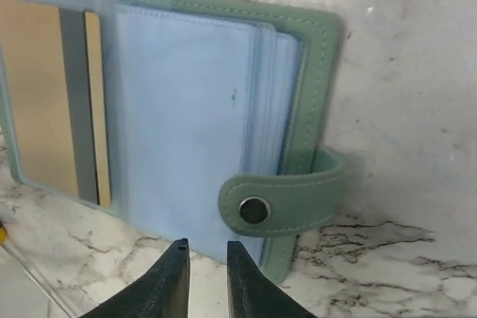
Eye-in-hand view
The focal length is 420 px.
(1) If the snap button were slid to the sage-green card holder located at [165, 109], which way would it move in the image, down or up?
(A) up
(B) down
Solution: A
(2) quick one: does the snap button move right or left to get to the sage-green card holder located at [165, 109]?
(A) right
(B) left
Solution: B
